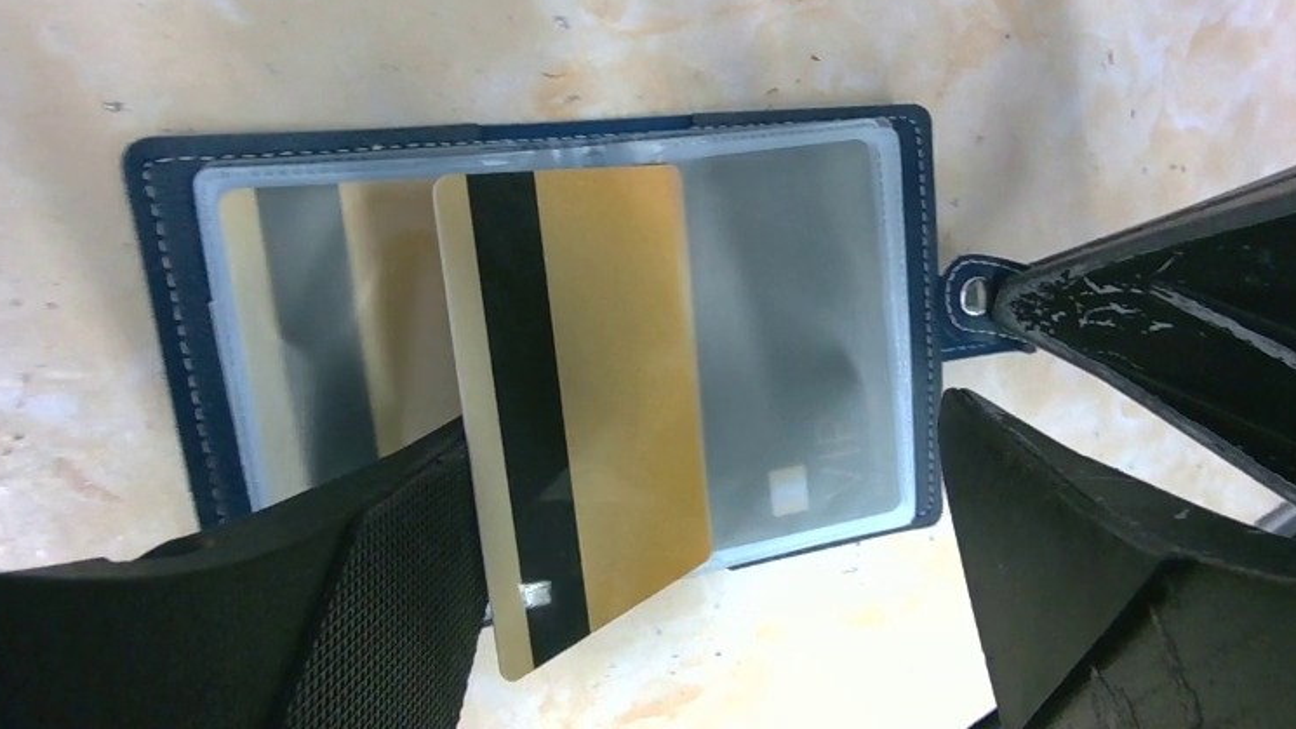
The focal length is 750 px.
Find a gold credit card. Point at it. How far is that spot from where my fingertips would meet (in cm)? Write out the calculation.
Where the fingertips would meet: at (730, 409), depth ≈ 14.9 cm
Gold credit card: at (562, 237), depth ≈ 12.4 cm
Forward = object depth − fingertip depth = 12.4 − 14.9 = -2.5 cm
Right of the fingertips ≈ -2.8 cm
Down from the fingertips ≈ -3.2 cm
Distance = √(forward² + right² + down²) = √((-2.5)² + (-2.8)² + (-3.2)²) = 4.9 cm
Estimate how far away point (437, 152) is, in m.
0.145
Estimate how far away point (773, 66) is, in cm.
17.3
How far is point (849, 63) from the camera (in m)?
0.181
